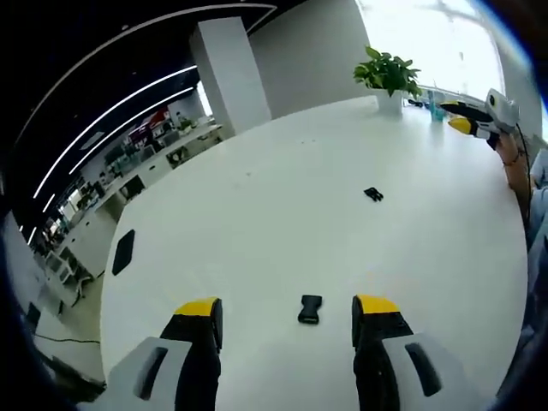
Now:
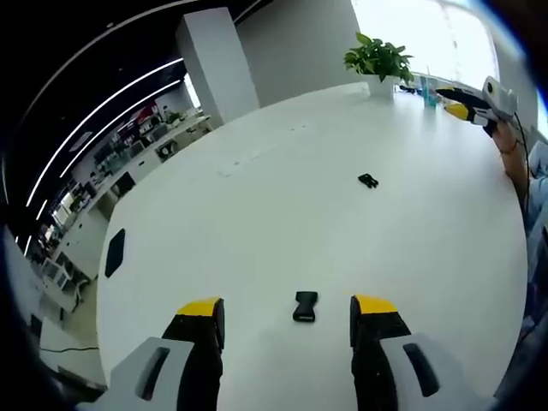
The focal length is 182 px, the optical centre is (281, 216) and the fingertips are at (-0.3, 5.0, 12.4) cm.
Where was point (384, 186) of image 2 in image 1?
[390, 199]
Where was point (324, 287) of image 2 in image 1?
[329, 291]
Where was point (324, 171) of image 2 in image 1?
[331, 184]
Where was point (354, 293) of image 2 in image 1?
[356, 294]
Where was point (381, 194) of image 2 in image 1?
[386, 207]
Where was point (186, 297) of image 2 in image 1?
[189, 297]
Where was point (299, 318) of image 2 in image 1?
[303, 319]
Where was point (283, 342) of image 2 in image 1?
[288, 343]
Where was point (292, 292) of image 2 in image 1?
[298, 295]
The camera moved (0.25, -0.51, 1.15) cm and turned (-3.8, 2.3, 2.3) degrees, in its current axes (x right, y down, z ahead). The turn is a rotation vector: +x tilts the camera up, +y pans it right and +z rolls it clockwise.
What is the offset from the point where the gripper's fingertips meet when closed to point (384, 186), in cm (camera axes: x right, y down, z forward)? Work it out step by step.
Same point in image 1: (390, 199)
Lens distortion: too large to triangulate
Depth by eye ≈ 23.0 cm
Right of the camera ≈ 14.9 cm
Down from the camera ≈ -4.4 cm
Offset = (right, down, depth) - fingertips = (14.9, -4.4, 23.0) - (-0.3, 5.0, 12.4) = (15.2, -9.4, 10.6) cm
Would closing now pinch that exact spot? no
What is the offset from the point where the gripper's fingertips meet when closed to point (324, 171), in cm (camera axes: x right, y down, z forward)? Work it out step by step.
Same point in image 1: (331, 184)
Lens distortion: small
With the camera's turn undone = (331, 184) rotated by (3.8, -2.3, -2.3) degrees = (322, 170)
Parallax in x = 322 - 324 = -2 px, too small to triangulate
Depth by eye ≈ 29.0 cm
Right of the camera ≈ 7.0 cm
Down from the camera ≈ -7.5 cm
Offset = (right, down, depth) - fingertips = (7.0, -7.5, 29.0) - (-0.3, 5.0, 12.4) = (7.3, -12.5, 16.6) cm
Would closing now pinch that exact spot? no
